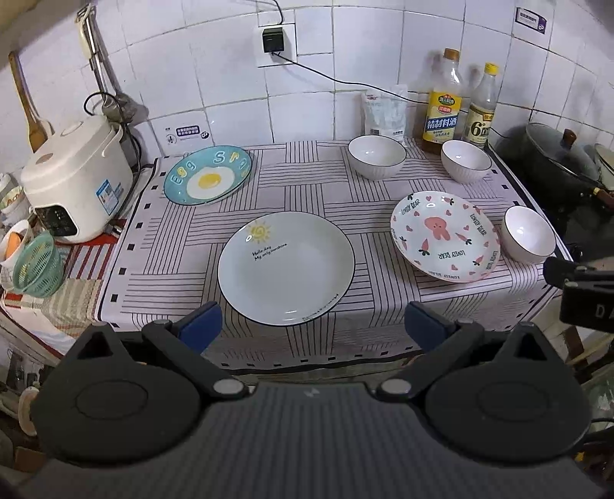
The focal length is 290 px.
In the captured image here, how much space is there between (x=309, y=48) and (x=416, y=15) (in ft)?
0.829

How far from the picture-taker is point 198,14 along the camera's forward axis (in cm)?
42.0

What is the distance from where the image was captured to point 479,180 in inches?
21.31

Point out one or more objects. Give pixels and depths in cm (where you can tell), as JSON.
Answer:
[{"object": "pink rabbit plate", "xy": [445, 236], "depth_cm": 46.3}, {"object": "green basket", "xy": [37, 265]}, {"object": "blue egg plate", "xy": [207, 179], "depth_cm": 60.2}, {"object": "rice cooker", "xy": [75, 180], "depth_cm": 40.0}, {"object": "white sun plate", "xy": [286, 267], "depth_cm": 44.9}]

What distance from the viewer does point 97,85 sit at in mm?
473

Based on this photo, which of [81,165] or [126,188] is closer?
[81,165]

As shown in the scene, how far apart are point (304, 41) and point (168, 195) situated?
17.00 inches

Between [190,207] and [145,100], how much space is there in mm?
308

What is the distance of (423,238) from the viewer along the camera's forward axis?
46.3 cm

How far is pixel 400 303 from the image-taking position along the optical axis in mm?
399

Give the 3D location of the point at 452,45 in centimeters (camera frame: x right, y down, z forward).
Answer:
(33.3, -44.8, 49.2)

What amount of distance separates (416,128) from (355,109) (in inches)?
6.89

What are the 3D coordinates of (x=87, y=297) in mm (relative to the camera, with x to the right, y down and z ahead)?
(-429, 117, 420)

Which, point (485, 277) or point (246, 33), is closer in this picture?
point (485, 277)

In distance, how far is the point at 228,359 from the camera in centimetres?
50.3

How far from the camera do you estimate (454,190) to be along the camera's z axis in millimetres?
552

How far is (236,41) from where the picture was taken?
484 mm

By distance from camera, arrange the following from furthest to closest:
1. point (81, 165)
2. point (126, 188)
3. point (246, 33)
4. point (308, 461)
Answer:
point (126, 188) → point (246, 33) → point (81, 165) → point (308, 461)
